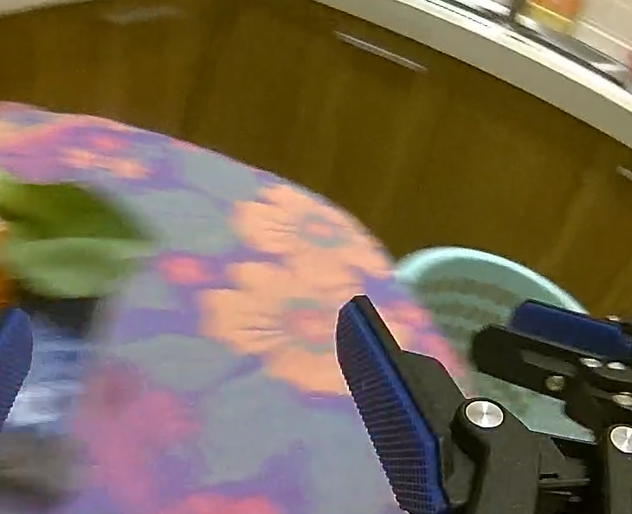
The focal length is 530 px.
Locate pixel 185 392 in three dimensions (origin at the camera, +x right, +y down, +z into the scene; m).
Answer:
(-0.064, 0.071, 0.264)

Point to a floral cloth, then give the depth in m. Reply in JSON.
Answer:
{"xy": [203, 380], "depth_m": 0.273}

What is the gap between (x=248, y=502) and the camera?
0.23m

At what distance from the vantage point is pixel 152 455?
23.2cm

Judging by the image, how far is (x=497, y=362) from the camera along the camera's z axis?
0.611 ft

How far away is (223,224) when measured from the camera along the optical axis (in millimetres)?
370

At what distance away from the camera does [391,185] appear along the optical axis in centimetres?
91.1

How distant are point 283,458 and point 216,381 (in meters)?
0.06

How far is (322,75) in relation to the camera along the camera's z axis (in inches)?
33.91

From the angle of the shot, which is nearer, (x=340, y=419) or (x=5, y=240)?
(x=5, y=240)

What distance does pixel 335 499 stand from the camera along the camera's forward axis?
24.4 centimetres

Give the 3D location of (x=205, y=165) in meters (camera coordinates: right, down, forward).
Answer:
(-0.088, -0.073, 0.416)

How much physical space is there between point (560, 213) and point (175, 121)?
67.3 centimetres

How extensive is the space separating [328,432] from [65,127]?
32.0cm

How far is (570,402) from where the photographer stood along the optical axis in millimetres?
160

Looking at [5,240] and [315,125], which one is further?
[315,125]

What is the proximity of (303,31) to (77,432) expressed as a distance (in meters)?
0.77

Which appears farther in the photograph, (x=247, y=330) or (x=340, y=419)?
(x=247, y=330)
